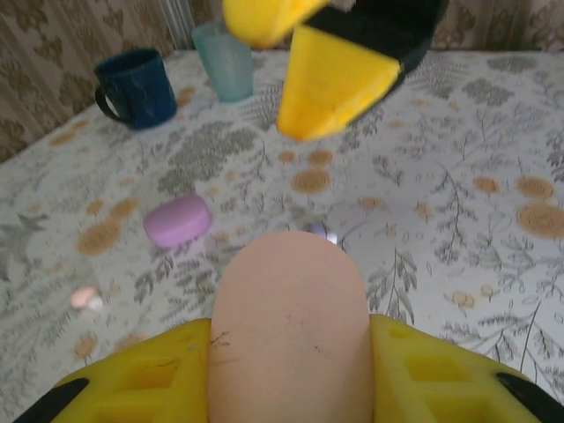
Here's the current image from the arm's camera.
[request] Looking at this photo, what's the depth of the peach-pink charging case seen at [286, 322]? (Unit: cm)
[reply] 8.2 cm
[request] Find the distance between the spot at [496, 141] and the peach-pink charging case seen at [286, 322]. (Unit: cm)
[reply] 36.4 cm
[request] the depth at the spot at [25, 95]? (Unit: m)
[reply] 0.513 m
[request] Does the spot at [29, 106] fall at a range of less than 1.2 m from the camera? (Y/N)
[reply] Y
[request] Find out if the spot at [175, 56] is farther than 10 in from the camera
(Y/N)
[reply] Y
